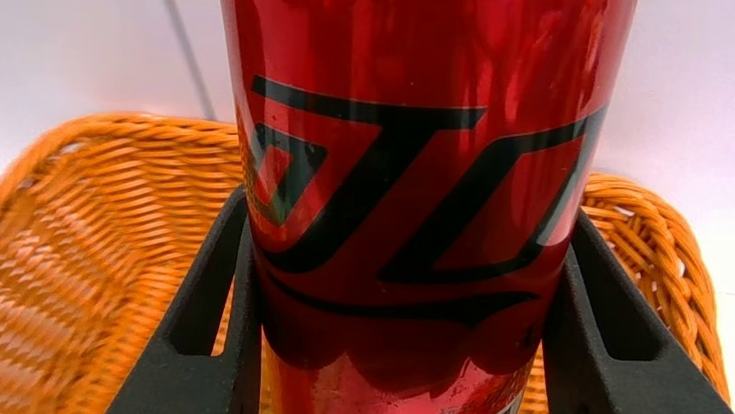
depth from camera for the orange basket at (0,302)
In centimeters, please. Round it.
23 centimeters

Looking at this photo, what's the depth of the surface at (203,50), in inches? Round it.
9 inches

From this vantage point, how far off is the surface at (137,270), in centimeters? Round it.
30 centimeters

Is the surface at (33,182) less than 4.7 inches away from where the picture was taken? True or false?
false

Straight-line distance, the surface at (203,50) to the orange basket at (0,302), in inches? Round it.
6 inches

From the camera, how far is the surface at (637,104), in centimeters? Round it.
22 centimeters

